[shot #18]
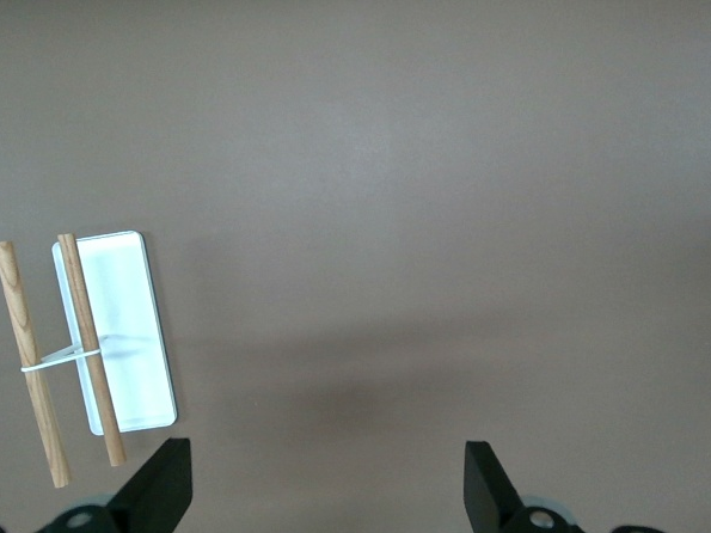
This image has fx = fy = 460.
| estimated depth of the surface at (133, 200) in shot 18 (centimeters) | 54.5 |
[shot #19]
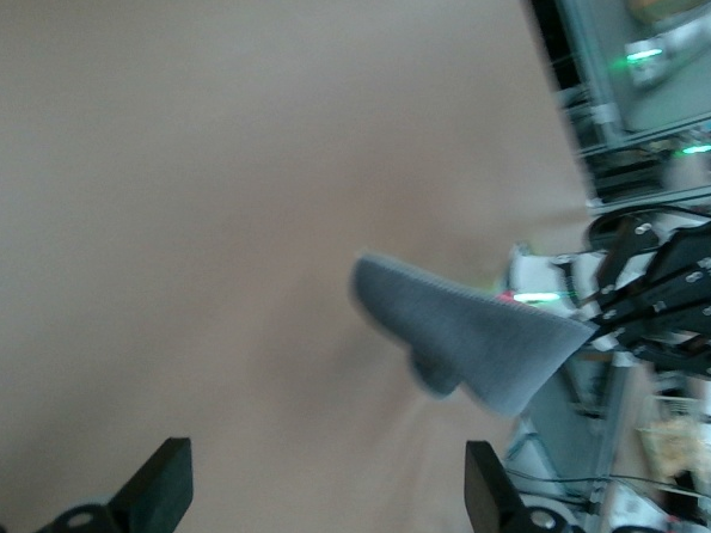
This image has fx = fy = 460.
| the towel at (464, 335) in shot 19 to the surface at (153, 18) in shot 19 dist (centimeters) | 50.0 |
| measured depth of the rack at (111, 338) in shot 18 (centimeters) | 55.6 |
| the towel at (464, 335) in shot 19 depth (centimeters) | 39.7 |
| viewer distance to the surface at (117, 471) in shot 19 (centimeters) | 45.3 |
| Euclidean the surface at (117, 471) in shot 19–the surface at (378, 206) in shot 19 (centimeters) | 52.4 |
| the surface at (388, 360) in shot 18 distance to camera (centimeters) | 55.7 |
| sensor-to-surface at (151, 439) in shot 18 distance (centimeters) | 57.1 |
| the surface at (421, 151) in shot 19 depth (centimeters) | 89.0 |
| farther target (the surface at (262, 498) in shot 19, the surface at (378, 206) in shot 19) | surface at (378, 206) in shot 19 |
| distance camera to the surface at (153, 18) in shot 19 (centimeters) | 54.1 |
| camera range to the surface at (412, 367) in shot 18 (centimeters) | 55.8 |
